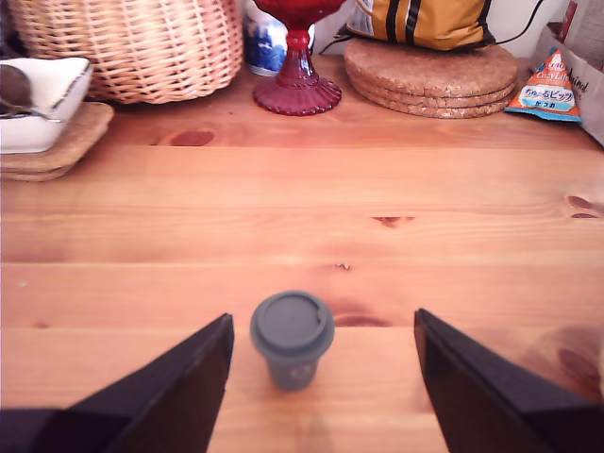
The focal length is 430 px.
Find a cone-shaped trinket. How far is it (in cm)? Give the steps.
Pixel: (549, 88)
Opposite edges: (530, 79), (580, 118)
Apparent span = √((580 − 530)² + (118 − 79)²) = 63 px
Actual span ≈ 5.9 cm
Depth = focal length × actual span ÷ apparent span = 430 × 5.9 ÷ 63 = 40.3 cm
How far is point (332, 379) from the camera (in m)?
0.205
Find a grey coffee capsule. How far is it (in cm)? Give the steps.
Pixel: (292, 338)
Opposite edges: (262, 355), (333, 318)
Apparent span = √((333 − 262)² + (355 − 318)²) = 80 px
Actual span ≈ 3.4 cm
Depth = focal length × actual span ÷ apparent span = 430 × 3.4 ÷ 80 = 18.3 cm
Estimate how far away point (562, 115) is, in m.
0.401
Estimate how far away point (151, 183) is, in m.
0.322
